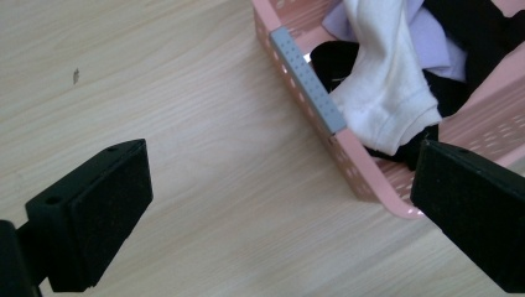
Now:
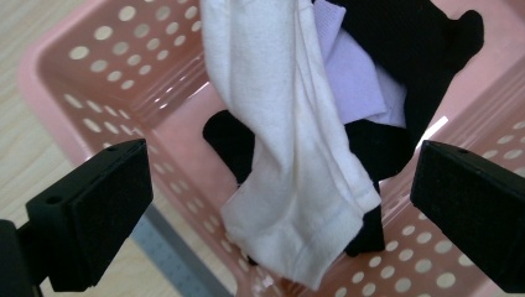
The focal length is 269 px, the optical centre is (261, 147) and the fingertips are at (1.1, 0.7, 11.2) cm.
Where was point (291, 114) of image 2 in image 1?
[397, 24]
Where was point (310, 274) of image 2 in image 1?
[393, 133]
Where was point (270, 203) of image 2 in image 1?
[371, 82]
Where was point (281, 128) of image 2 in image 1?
[391, 27]
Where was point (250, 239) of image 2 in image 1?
[348, 112]
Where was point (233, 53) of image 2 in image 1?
out of view
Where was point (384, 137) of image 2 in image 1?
[444, 88]
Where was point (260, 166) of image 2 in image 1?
[365, 58]
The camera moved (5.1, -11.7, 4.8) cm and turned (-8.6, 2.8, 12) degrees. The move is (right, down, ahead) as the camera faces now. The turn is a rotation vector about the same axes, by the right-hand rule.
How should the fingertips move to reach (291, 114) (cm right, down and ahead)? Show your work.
In image 1: (397, 24)
Lens distortion: small
Corrected for the turn = (397, 24) rotated by (8.6, -2.8, -12) degrees = (358, -52)
Disparity in y = -52 - 114 = -166 px
Pixels from centre = -52 - 147 = -199 px
Depth = (focal length * move down - pixels from centre * move ahead) / disparity = (269 * (-11.7) - (-199) * 4.8) / (-166) = (-3147.3 - (-955.2)) / (-166) = -2192.1 / (-166) = 13.2 cm
Right of the camera = (x - centre x) * depth / focal length = (291 - 261) * 13.2 / 269 = 1.5 cm
Down from the camera = (y - centre y) * depth / focal length = (114 - 147) * 13.2 / 269 = -1.6 cm
Offset = (right, down, depth) - fingertips = (1.5, -1.6, 13.2) - (1.1, 0.7, 11.2) = (0.4, -2.3, 2.0) cm
If I closed now, would that point be between the fingertips? no
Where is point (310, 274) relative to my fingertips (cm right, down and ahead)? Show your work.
In image 1: (393, 133)
Lens distortion: small
Corrected for the turn = (393, 133) rotated by (8.6, -2.8, -12) degrees = (370, 67)
Disparity in y = 67 - 274 = -207 px
Pixels from centre = 67 - 147 = -80 px
Depth = (focal length * move down - pixels from centre * move ahead) / disparity = (269 * (-11.7) - (-80) * 4.8) / (-207) = (-3147.3 - (-384)) / (-207) = -2763.3 / (-207) = 13.3 cm
Right of the camera = (x - centre x) * depth / focal length = (310 - 261) * 13.3 / 269 = 2.4 cm
Down from the camera = (y - centre y) * depth / focal length = (274 - 147) * 13.3 / 269 = 6.3 cm
Offset = (right, down, depth) - fingertips = (2.4, 6.3, 13.3) - (1.1, 0.7, 11.2) = (1.3, 5.6, 2.1) cm
If I closed now, would that point be between the fingertips? no
